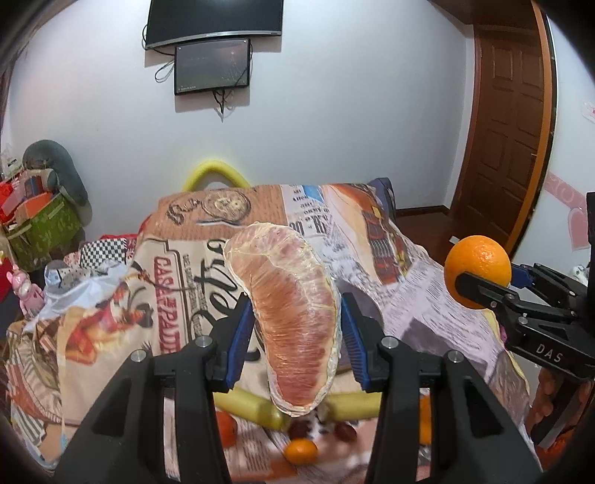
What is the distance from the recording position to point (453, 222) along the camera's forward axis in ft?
6.03

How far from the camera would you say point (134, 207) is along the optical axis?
3.729 feet

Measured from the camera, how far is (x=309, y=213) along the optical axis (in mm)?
562

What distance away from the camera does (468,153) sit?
60.46 inches

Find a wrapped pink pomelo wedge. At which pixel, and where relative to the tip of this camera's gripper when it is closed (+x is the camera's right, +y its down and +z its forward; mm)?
(293, 319), offset (-2, 5, -21)

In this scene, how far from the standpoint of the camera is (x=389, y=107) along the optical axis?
1281 mm

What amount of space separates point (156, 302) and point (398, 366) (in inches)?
14.68

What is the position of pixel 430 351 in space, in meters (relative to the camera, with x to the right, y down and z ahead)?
(0.202, 0.170, 0.275)

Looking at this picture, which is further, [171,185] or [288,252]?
[171,185]

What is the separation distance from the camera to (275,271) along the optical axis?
0.370 feet

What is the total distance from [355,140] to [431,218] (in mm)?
1131

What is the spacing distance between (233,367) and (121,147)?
141.3 cm

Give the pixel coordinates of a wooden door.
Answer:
[509, 123]

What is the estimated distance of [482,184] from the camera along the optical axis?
4.863ft

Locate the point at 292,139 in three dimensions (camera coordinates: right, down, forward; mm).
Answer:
(-31, -585, 1249)

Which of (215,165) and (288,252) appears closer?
(288,252)

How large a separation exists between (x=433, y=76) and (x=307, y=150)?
1233 mm

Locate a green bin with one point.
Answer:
[41,223]

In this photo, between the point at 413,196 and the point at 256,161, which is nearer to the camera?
the point at 256,161

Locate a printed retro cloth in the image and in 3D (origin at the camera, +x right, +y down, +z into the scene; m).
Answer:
[178,267], at (-0.231, 0.054, 0.398)

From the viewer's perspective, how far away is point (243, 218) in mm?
539
